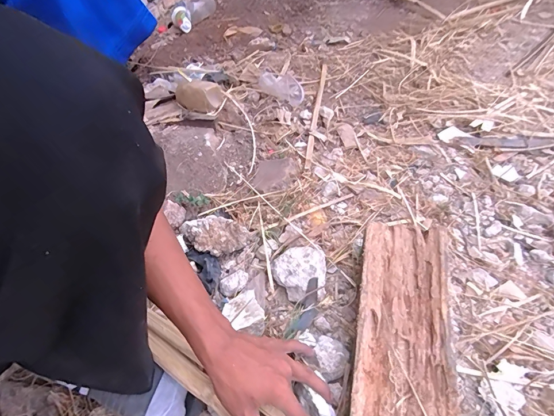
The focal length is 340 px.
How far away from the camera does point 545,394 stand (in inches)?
16.57

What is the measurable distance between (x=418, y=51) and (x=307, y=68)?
0.338 m

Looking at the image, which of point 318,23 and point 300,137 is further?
point 318,23

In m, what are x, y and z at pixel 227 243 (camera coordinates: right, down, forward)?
(-0.084, 0.059, 0.563)

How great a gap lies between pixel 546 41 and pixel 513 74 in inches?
13.00

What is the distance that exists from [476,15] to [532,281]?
1141 mm

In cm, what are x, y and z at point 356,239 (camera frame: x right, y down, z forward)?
(13.5, 5.3, 57.8)

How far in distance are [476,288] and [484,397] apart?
156mm

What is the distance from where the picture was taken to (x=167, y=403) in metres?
0.397

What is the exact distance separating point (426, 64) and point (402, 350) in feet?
2.758

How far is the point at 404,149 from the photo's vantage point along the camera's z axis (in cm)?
75.7

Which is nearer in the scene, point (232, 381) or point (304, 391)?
point (232, 381)

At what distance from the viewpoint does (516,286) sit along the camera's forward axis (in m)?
0.521

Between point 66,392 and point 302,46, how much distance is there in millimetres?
1151

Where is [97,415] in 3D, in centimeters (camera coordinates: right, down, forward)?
(-23.1, 26.7, 41.9)

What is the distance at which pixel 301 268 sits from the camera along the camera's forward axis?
505 millimetres

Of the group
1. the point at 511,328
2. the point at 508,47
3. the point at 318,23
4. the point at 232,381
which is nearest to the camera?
the point at 232,381

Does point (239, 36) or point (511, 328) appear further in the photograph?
point (239, 36)

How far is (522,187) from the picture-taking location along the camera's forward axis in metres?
0.656

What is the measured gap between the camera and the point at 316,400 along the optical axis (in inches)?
15.29

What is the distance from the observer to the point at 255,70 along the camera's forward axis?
41.35 inches

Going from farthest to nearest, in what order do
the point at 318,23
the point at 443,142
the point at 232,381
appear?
1. the point at 318,23
2. the point at 443,142
3. the point at 232,381

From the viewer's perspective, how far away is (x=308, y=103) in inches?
36.59
